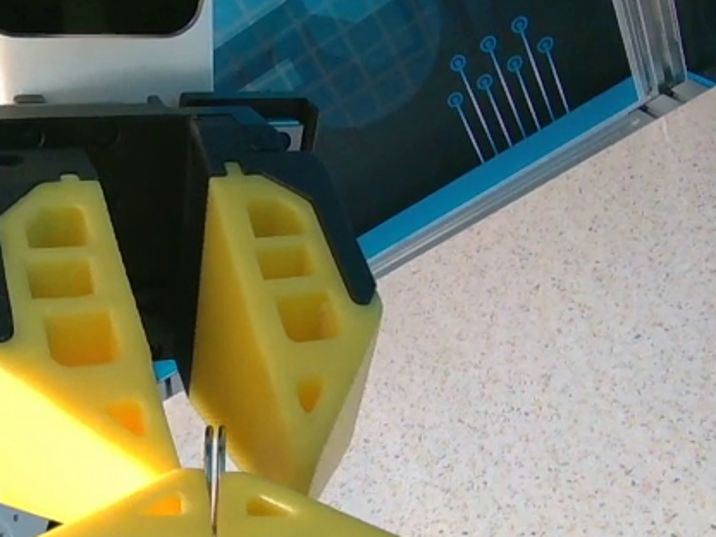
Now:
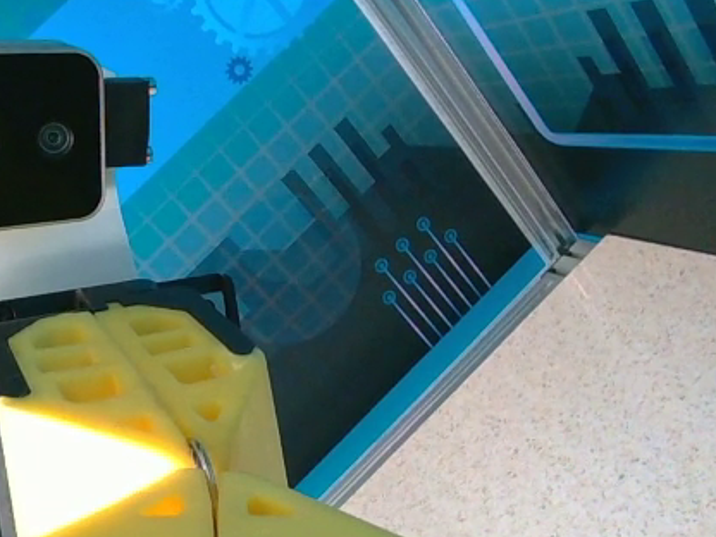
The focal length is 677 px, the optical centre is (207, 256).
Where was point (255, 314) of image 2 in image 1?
[307, 87]
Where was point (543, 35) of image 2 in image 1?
out of view
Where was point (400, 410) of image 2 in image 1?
[430, 219]
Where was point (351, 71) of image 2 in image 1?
out of view
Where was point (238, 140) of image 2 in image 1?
out of view
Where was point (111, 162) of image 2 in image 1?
moved
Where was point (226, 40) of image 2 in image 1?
out of view
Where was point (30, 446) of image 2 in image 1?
moved
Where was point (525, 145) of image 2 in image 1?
out of view
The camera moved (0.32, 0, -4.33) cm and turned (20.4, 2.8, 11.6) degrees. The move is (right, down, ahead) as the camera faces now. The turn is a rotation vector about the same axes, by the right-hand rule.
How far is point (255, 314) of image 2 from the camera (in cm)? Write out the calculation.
Match in image 1: (307, 87)
Lens distortion: small
With the camera's turn undone = (307, 87) rotated by (-20.4, -2.8, -11.6) degrees = (260, 318)
Shift in x = 260 − 255 = 5 px, too small to triangulate
Depth by eye ≈ 80.2 cm
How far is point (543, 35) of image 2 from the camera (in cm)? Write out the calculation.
Match in image 1: out of view, so can't triangulate
Depth by eye ≈ 62.9 cm
